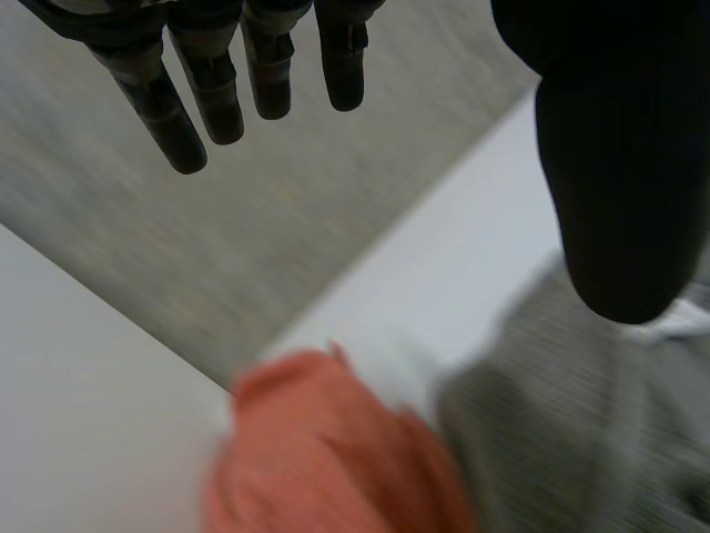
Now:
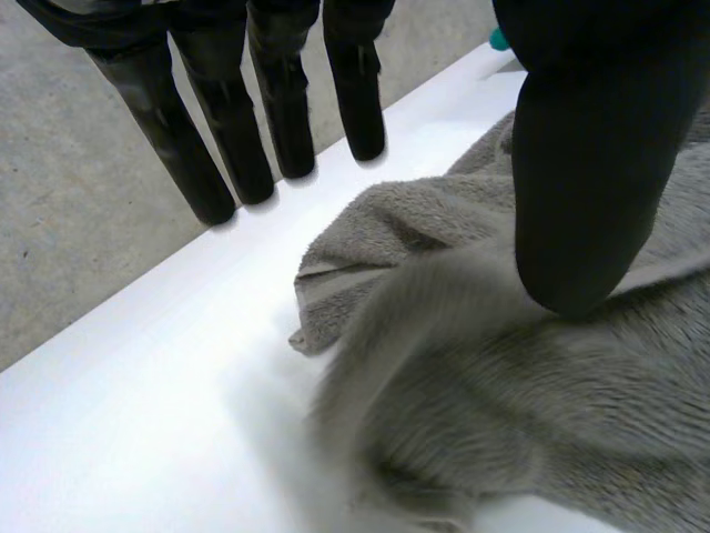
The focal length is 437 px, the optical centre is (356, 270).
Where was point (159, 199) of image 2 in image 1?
[442, 90]
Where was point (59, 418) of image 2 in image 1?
[439, 267]
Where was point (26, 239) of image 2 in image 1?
[346, 138]
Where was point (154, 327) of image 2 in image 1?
[490, 192]
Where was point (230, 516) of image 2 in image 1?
out of view
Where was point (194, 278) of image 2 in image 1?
[505, 150]
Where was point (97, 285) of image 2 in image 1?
[397, 178]
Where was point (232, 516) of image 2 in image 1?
out of view
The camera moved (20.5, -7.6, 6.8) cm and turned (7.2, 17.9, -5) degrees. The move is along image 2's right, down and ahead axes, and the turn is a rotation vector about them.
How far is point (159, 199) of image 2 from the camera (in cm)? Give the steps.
Same point in image 1: (442, 90)
Lens distortion: small
Corrected for the turn = (442, 90) rotated by (-7.2, -17.9, 5) degrees = (316, 156)
Shift in x = 316 - 159 = 157 px
Pixels from centre = 316 - 356 = -40 px
Depth = (focal length × move right - pixels from centre × move ahead) / shift = (437 × 20.5 - (-40) × 6.8) / 157 = (8958.5 - (-272)) / 157 = 9230.5 / 157 = 58.8 cm
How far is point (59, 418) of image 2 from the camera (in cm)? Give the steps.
Same point in image 1: (439, 267)
Lens distortion: small
Corrected for the turn = (439, 267) rotated by (-7.2, -17.9, 5) degrees = (299, 324)
Shift in x = 299 - 59 = 240 px
Pixels from centre = 299 - 356 = -57 px
Depth = (focal length × move right - pixels from centre × move ahead) / shift = (437 × 20.5 - (-57) × 6.8) / 240 = (8958.5 - (-387.6)) / 240 = 9346.1 / 240 = 38.9 cm
